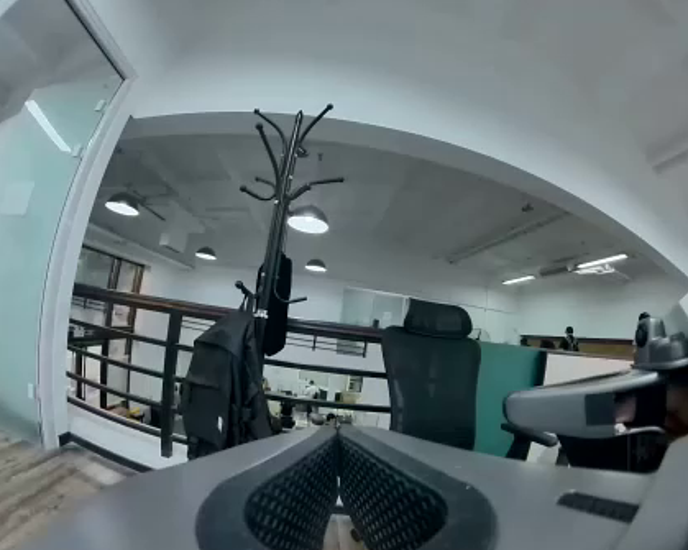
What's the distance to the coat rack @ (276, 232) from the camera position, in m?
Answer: 0.8
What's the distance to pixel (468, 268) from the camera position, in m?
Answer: 6.2
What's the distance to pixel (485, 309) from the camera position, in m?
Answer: 6.1
